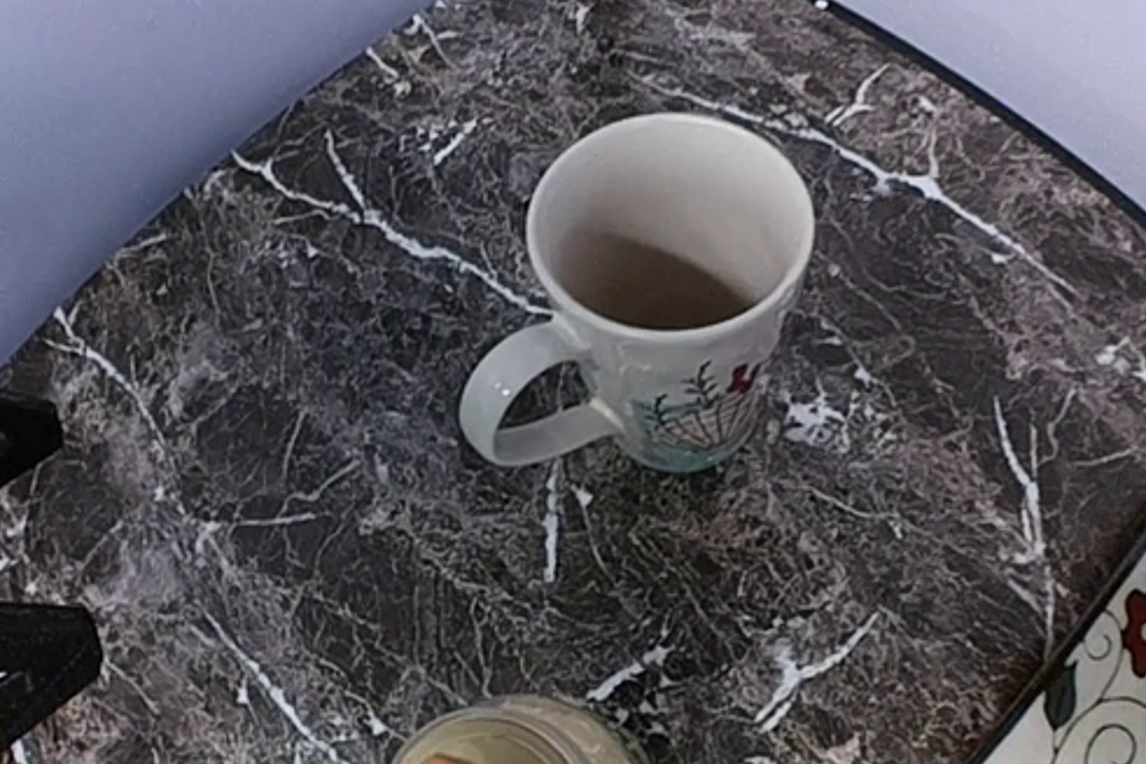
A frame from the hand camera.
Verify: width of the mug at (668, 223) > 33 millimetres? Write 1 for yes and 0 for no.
1
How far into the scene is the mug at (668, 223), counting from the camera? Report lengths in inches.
The depth of the mug at (668, 223) is 11.4 inches.
